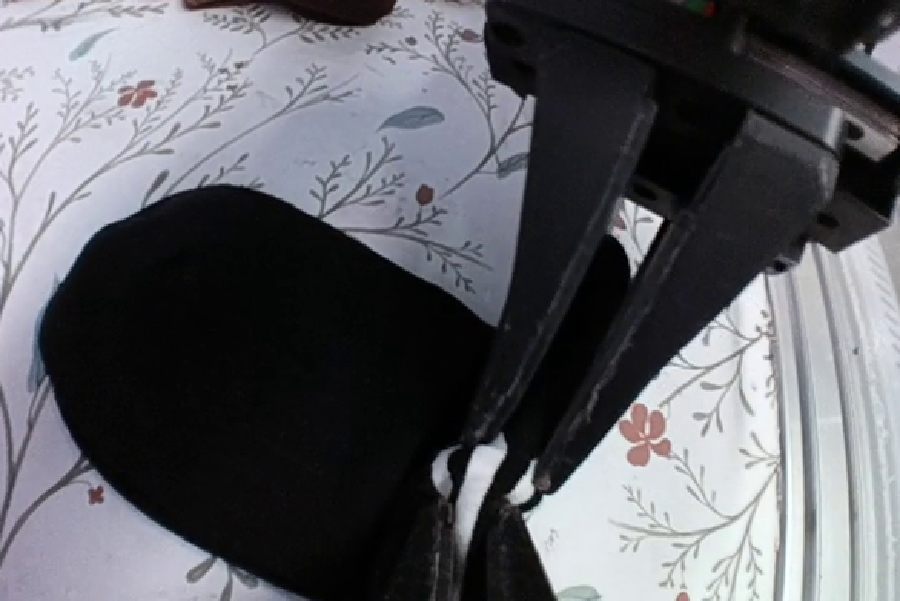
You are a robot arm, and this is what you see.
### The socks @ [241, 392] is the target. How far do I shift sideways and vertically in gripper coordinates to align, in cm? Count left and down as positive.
4.7, -2.1

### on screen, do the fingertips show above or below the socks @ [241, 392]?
below

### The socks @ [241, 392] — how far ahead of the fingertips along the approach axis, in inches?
0.6

